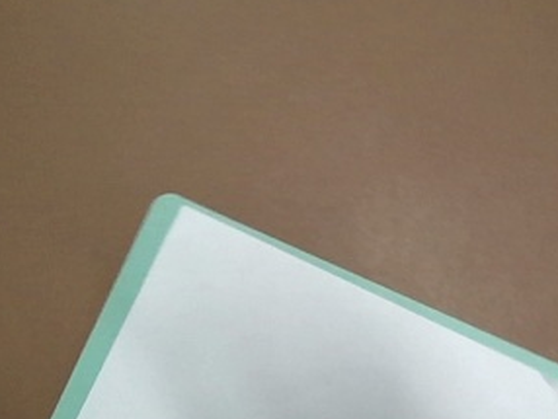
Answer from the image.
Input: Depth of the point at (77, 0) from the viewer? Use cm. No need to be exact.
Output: 42cm
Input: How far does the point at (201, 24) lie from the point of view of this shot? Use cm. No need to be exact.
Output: 40cm
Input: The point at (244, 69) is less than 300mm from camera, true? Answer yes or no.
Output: no
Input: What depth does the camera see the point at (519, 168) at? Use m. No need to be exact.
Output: 0.36m
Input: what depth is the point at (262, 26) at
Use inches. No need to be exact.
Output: 16in
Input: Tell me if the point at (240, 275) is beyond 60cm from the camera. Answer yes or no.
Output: no
